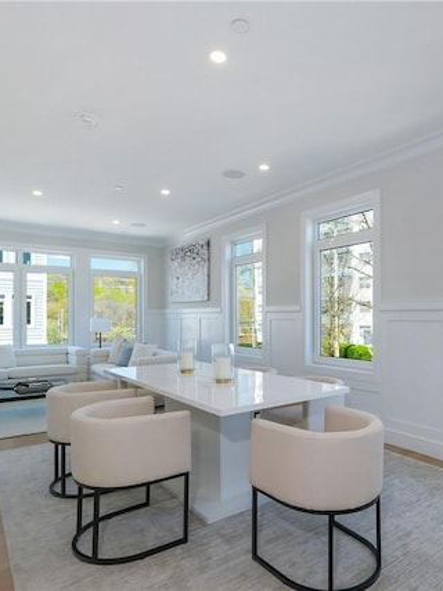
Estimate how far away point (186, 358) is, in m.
2.996
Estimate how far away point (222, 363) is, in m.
2.646
